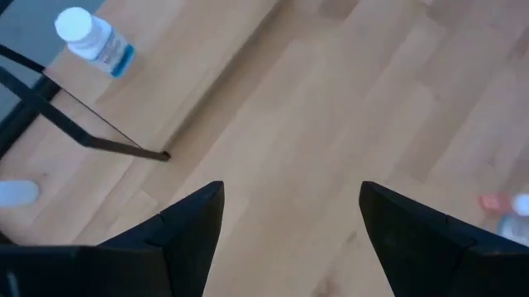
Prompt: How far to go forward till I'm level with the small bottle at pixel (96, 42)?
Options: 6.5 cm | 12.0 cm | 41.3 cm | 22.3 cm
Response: 22.3 cm

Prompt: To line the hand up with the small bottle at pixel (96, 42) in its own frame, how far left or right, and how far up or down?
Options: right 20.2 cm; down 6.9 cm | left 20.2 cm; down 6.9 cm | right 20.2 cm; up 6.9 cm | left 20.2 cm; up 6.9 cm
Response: left 20.2 cm; up 6.9 cm

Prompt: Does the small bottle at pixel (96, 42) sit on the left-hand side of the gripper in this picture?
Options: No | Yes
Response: Yes

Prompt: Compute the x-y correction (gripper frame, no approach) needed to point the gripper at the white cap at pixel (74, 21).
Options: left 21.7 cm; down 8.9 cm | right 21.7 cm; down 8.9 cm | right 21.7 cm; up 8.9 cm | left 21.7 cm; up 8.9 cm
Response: left 21.7 cm; up 8.9 cm

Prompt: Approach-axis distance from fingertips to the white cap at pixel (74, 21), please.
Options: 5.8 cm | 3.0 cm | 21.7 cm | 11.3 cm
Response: 21.7 cm

